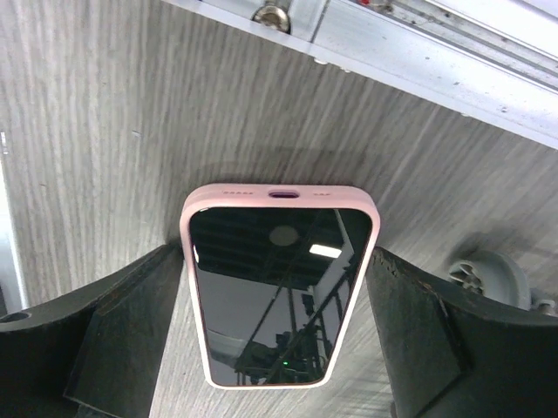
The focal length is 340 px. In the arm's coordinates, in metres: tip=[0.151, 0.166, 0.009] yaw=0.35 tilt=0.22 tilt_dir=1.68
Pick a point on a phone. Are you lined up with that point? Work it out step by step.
Phone: pixel (277, 254)
Where the gripper would land: (272, 252)
Error right in the image: about 0.001 m
Error up in the image: about 0.009 m
Image right, in the arm's axes = (cos(yaw), sin(yaw)) = (cos(0.35), sin(0.35)) = (0.939, 0.343)
Image up, in the arm's axes = (-sin(yaw), cos(yaw)) = (-0.343, 0.939)
Move = error right * image right + error up * image up = 0.001 * (0.939, 0.343) + 0.009 * (-0.343, 0.939) = (-0.002, 0.009) m
New position = tip + move = (0.151, 0.166) + (-0.002, 0.009) = (0.149, 0.175) m
Length of the move = sqrt((-0.002)^2 + 0.009^2) = 0.009 m
Lined up (within 0.02 m)? 0.009 < 0.02, so yes
